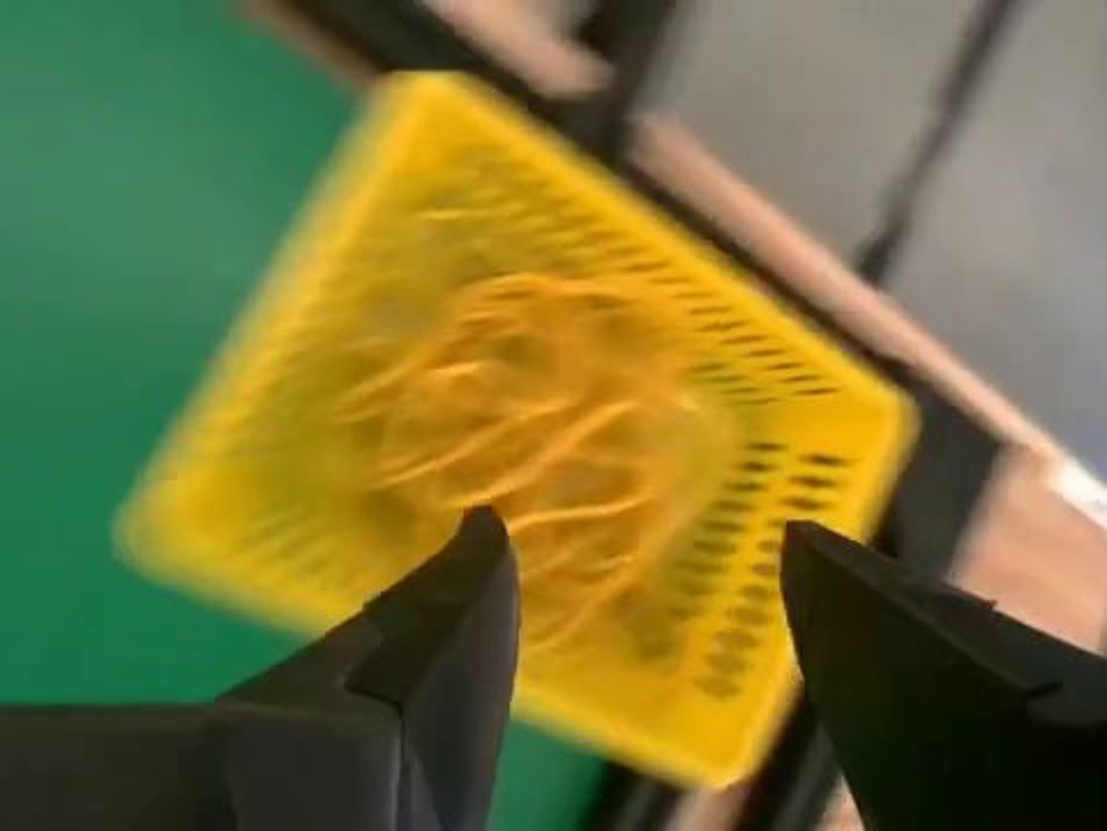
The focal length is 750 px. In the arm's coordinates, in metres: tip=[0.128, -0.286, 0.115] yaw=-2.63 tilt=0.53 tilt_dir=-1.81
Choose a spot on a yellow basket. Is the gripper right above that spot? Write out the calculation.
Yellow basket: at (243, 527)
Where the gripper would land: (507, 495)
Error right in the image ≈ -0.061 m
Error up in the image ≈ -0.005 m
Image right, in the arm's axes = (cos(yaw), sin(yaw)) = (cos(-2.63), sin(-2.63)) = (-0.872, -0.490)
Image up, in the arm's axes = (-sin(yaw), cos(yaw)) = (0.490, -0.872)
Move = error right * image right + error up * image up = -0.061 * (-0.872, -0.490) + (-0.005) * (0.490, -0.872) = (0.051, 0.034) m
Goal = tip + move = (0.128, -0.286) + (0.051, 0.034) = (0.179, -0.252) m
Length of the move = sqrt(0.051^2 + 0.034^2) = 0.061 m
Lined up (within 0.02 m)? 0.061 >= 0.02, so no
